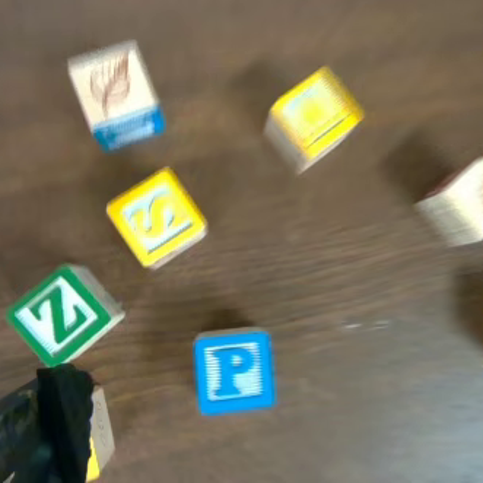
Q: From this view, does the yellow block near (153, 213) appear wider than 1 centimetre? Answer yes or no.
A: yes
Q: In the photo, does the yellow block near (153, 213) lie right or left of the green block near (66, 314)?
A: right
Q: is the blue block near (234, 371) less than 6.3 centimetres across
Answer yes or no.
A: yes
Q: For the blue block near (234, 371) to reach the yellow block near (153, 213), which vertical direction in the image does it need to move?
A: up
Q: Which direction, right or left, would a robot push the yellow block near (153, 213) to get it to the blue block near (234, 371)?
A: right
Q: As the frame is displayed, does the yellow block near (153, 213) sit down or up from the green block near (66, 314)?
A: up
